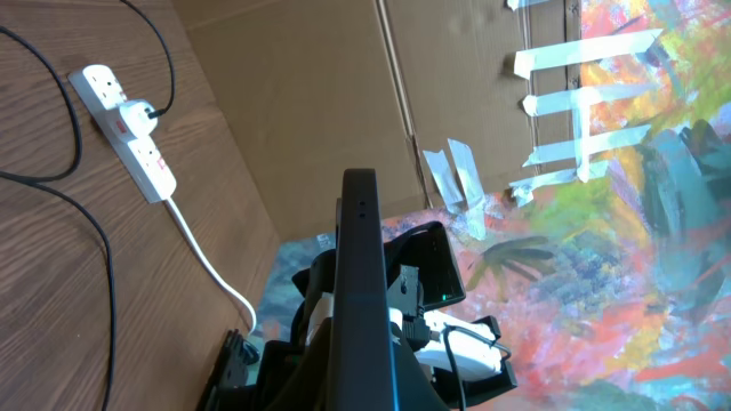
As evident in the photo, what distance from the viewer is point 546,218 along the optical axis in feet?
3.520

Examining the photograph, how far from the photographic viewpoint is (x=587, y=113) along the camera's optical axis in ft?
3.039

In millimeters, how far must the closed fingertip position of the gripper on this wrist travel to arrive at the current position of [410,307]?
100

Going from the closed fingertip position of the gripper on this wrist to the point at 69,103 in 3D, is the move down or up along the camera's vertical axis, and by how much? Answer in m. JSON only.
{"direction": "up", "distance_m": 0.167}

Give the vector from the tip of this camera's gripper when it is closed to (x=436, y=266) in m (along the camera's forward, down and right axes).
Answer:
(0.174, 0.010, 0.052)

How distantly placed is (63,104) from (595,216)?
1.221 m

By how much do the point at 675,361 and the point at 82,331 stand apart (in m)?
1.770

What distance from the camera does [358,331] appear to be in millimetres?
73

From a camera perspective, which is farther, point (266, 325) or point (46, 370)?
point (266, 325)

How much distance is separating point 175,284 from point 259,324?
2.368ft

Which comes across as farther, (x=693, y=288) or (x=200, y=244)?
(x=693, y=288)

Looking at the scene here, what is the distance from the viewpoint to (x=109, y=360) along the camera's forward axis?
43.9 cm

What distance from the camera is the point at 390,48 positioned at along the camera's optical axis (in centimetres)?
85.3

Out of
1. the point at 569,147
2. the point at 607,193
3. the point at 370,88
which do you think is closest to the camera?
the point at 370,88

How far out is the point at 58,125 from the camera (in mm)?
453

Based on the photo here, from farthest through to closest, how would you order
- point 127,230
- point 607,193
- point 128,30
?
point 607,193
point 128,30
point 127,230

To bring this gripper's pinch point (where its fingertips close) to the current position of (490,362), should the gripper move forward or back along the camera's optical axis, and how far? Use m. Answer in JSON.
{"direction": "forward", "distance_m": 0.366}

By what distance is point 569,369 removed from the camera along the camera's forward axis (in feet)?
4.492

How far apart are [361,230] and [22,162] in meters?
0.479

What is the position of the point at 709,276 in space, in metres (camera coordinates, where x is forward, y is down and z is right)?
(1.172, 0.225, 1.095)

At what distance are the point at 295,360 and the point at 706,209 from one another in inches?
52.54

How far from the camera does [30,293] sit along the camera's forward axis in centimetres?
37.2

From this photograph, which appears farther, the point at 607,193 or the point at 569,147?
the point at 607,193

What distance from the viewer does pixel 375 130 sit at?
3.084 feet

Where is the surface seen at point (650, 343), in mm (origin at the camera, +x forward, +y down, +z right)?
(1304, 486, 1008)

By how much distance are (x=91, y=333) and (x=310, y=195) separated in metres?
0.642

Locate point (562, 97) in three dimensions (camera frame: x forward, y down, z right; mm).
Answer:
(906, -267, 481)
